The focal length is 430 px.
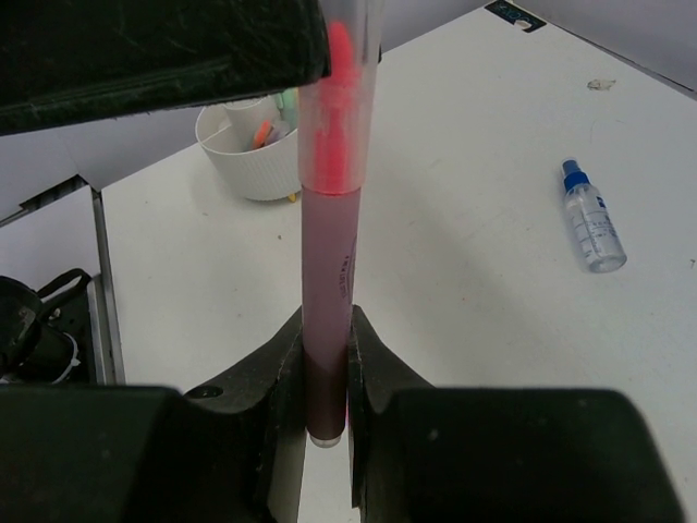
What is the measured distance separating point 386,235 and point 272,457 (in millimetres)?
414

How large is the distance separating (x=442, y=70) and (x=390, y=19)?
0.146m

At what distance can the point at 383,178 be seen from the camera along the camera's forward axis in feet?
1.703

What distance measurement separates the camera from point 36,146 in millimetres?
599

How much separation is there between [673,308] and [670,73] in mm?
345

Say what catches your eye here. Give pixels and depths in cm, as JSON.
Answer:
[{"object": "white blue-capped bottle", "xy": [594, 229], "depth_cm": 38.6}]

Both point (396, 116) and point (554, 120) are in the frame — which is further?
point (396, 116)

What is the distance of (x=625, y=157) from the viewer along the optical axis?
0.457 meters

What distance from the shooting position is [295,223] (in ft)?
1.668

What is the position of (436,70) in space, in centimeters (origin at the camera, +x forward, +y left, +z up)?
(61.5, -12.7, 28.7)

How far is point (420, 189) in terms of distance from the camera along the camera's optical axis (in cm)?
49.6

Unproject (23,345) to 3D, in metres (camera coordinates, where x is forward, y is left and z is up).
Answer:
(0.386, 0.298, -0.071)

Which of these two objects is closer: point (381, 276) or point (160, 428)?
point (160, 428)

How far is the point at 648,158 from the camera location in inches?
17.72

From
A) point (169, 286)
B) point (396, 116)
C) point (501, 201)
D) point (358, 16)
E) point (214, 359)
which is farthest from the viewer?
point (396, 116)

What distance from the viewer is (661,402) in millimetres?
324

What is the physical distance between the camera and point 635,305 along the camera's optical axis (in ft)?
1.208

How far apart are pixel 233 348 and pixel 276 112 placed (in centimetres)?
25.6
